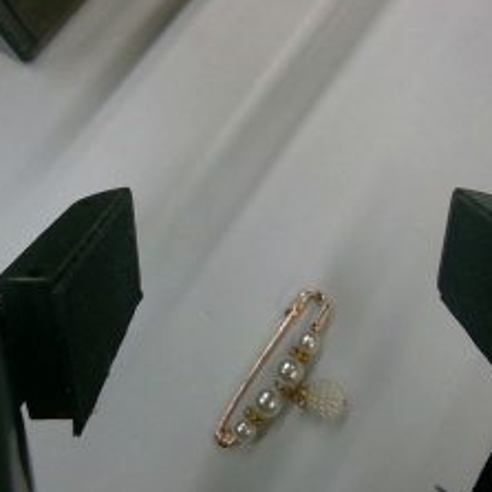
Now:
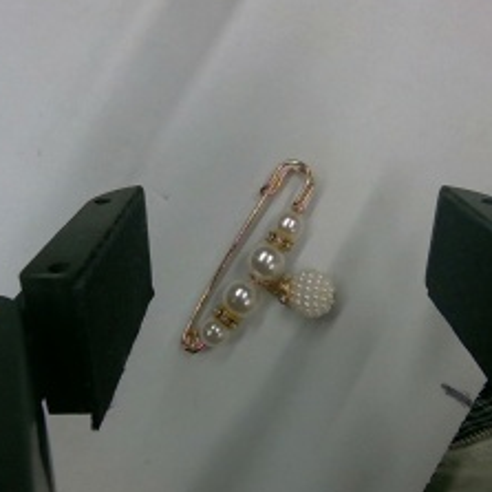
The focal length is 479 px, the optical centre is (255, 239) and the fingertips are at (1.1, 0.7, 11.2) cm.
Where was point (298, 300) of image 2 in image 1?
[314, 405]
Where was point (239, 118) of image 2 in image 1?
[269, 253]
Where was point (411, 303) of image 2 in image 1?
[411, 410]
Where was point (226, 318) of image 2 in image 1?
[254, 417]
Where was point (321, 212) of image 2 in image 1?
[333, 333]
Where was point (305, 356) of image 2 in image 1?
[319, 454]
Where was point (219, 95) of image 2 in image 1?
[254, 235]
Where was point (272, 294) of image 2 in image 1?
[292, 400]
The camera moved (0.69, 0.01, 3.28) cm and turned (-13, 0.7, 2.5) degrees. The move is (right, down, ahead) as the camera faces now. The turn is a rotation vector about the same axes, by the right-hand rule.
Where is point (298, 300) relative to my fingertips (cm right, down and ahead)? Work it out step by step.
Match in image 1: (314, 405)
Lens distortion: small
Corrected for the turn = (314, 405) rotated by (13, -0.7, -2.5) degrees = (310, 288)
Parallax in x = 310 - 298 = 12 px
Pixels from centre = 310 - 255 = 55 px
Depth = (focal length * move right - pixels from centre * move ahead) / parallax = (479 * 0.69 - 55 * 3.28) / 12 = (330.51 - 180.4) / 12 = 150.11 / 12 = 12.5 cm
Right of the camera = (x - centre x) * depth / focal length = (298 - 255) * 12.5 / 479 = 1.1 cm
Down from the camera = (y - centre y) * depth / focal length = (300 - 239) * 12.5 / 479 = 1.6 cm
Offset = (right, down, depth) - fingertips = (1.1, 1.6, 12.5) - (1.1, 0.7, 11.2) = (0.0, 0.9, 1.3) cm
Between the fingers? maybe
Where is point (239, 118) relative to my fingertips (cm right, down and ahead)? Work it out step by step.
Match in image 1: (269, 253)
Lens distortion: small
Corrected for the turn = (269, 253) rotated by (13, -0.7, -2.5) degrees = (262, 143)
Parallax in y = 143 - 118 = 25 px
Pixels from centre = 143 - 239 = -96 px
Depth = (focal length * move down - pixels from centre * move ahead) / parallax = (479 * 0.01 - (-96) * 3.28) / 25 = (4.79 - (-314.88)) / 25 = 319.67 / 25 = 12.8 cm
Right of the camera = (x - centre x) * depth / focal length = (239 - 255) * 12.8 / 479 = -0.4 cm
Down from the camera = (y - centre y) * depth / focal length = (118 - 239) * 12.8 / 479 = -3.2 cm
Offset = (right, down, depth) - fingertips = (-0.4, -3.2, 12.8) - (1.1, 0.7, 11.2) = (-1.5, -3.9, 1.6) cm
Between the fingers? no
